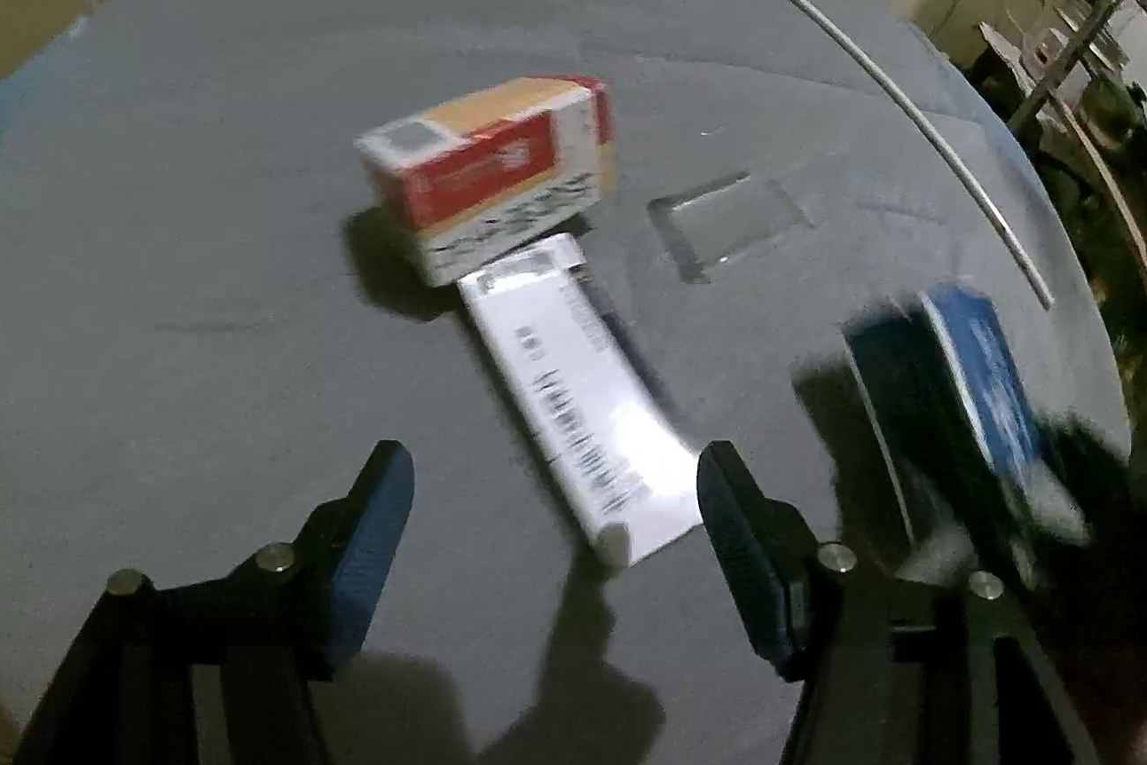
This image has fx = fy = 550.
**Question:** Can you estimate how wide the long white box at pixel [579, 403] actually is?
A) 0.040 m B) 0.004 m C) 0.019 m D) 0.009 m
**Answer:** A

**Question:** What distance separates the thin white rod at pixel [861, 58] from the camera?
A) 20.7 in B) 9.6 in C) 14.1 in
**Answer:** C

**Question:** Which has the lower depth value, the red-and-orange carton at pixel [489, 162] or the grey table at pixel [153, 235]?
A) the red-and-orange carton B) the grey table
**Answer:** A

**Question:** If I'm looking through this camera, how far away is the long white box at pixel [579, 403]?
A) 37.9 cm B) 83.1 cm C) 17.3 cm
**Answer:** C

